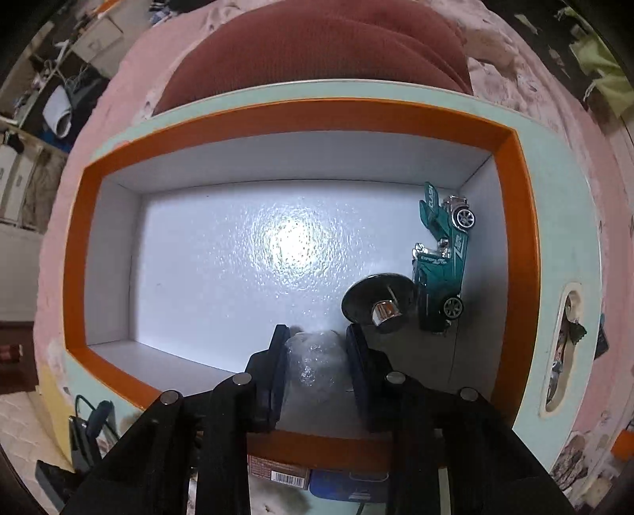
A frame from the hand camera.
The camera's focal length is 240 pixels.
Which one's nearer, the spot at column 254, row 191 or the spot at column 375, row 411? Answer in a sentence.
It's the spot at column 375, row 411.
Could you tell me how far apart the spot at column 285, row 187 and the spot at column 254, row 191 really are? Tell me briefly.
Close to 21 millimetres.
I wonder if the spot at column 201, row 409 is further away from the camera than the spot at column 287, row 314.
No.
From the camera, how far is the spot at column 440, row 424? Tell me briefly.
Roughly 62 millimetres.
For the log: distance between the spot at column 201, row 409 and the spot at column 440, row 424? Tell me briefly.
Straight line: 75 millimetres.
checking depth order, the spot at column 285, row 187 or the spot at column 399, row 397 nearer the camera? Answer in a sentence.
It's the spot at column 399, row 397.
